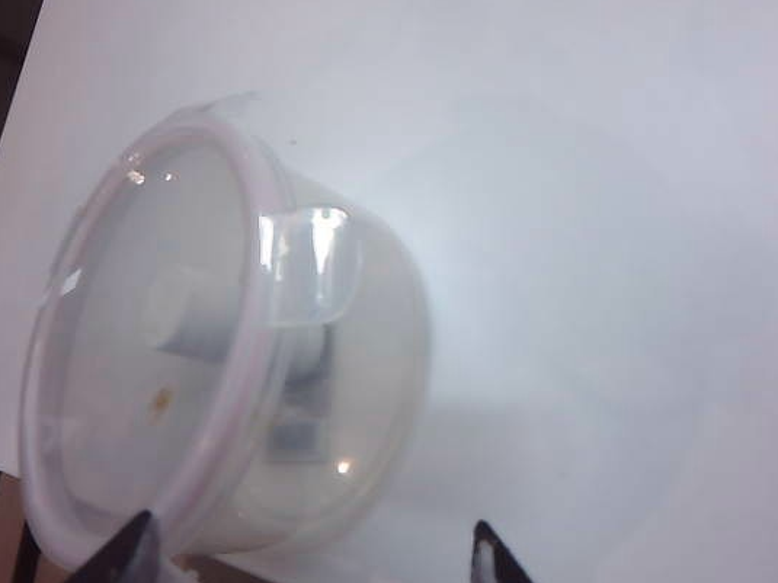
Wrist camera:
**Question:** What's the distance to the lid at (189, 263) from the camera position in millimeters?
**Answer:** 243 mm.

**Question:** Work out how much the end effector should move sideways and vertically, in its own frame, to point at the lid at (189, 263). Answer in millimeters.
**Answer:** 62 mm left, 46 mm down.

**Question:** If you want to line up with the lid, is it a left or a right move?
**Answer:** Left.

